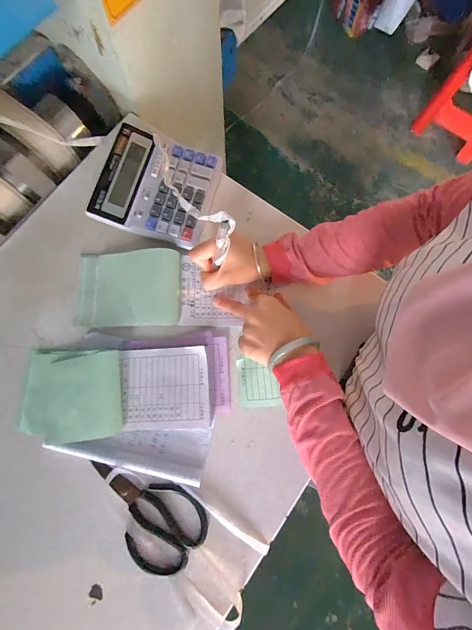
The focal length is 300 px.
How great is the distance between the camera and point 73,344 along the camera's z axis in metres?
0.416

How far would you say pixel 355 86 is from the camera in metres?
1.593

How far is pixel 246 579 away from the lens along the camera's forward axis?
1.214 ft

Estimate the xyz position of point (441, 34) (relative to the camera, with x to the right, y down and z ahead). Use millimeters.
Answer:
(1068, -1452, 1542)

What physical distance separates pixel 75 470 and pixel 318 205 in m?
1.373

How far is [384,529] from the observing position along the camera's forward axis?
0.859ft

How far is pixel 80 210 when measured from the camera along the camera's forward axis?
0.446 meters

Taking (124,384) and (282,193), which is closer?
(124,384)

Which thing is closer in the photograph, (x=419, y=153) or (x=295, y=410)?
(x=295, y=410)

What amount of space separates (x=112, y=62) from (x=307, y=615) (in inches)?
68.39

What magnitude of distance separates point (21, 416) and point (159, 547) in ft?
0.809

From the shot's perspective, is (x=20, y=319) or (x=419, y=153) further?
(x=419, y=153)

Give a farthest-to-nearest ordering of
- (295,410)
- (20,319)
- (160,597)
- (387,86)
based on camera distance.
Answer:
(387,86) → (20,319) → (160,597) → (295,410)

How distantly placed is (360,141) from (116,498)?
1.783 m

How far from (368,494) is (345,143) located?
1.678 m

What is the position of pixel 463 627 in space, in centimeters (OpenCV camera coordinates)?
(14.0, 19.3, 18.3)

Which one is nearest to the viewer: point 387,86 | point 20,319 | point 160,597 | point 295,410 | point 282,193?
point 295,410

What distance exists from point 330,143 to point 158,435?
1644mm

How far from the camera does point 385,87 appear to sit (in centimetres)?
155.5

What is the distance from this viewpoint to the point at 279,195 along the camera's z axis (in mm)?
1399

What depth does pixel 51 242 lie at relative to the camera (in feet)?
1.453

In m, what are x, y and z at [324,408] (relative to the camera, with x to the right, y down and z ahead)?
(0.092, 0.096, 0.308)

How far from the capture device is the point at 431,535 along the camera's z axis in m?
0.193
